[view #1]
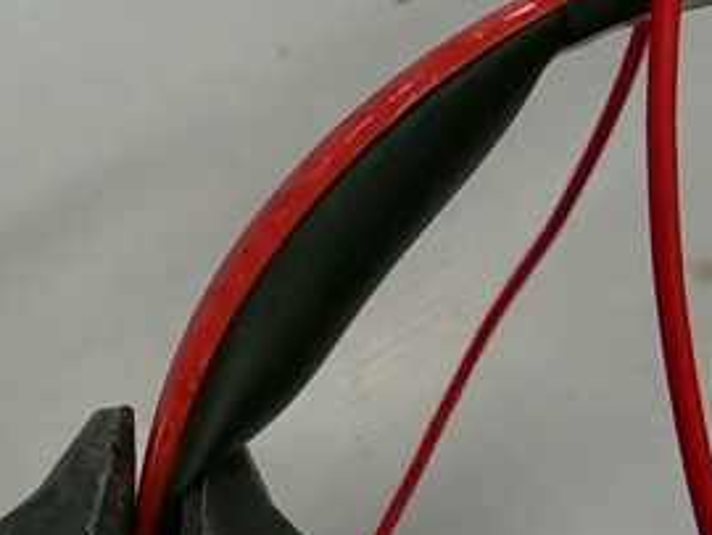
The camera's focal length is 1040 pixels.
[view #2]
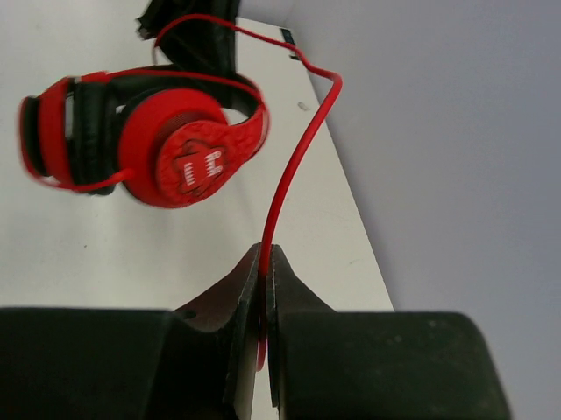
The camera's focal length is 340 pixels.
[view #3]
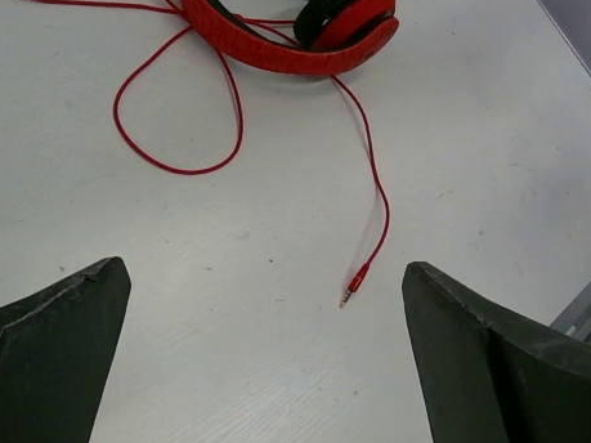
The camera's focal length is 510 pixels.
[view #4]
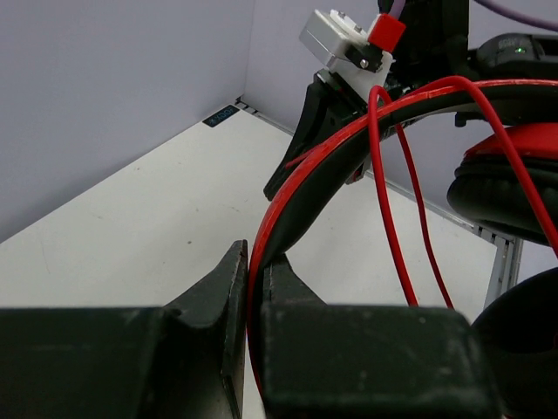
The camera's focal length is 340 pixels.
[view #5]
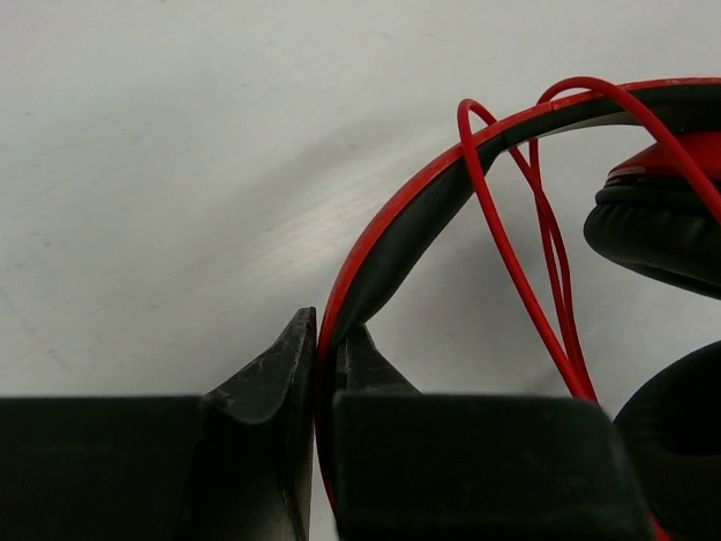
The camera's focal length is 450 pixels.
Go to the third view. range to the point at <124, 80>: 372 millimetres
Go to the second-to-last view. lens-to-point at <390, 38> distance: 237 millimetres
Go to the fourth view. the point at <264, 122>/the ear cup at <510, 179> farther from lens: the point at <264, 122>
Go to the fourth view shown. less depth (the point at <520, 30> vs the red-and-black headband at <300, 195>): the red-and-black headband at <300, 195>
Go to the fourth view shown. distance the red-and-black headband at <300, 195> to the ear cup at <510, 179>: 77 millimetres
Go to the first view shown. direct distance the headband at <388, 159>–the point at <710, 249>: 331 millimetres
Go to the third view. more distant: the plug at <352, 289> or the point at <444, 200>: the point at <444, 200>
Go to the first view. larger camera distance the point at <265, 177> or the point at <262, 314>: the point at <265, 177>
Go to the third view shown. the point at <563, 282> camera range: 504 millimetres
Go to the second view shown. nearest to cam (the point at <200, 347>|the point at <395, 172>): the point at <200, 347>
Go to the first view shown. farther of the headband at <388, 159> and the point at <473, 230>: the point at <473, 230>
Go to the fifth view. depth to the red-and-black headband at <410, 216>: 118 millimetres
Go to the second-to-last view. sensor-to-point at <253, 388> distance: 456 millimetres
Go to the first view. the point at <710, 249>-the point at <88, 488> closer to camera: the point at <88, 488>
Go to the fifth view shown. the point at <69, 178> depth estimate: 226 millimetres
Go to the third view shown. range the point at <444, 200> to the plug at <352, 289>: 143 millimetres
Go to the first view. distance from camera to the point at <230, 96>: 405 millimetres
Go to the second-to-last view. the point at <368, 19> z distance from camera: 663 millimetres
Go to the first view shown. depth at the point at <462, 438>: 380 millimetres
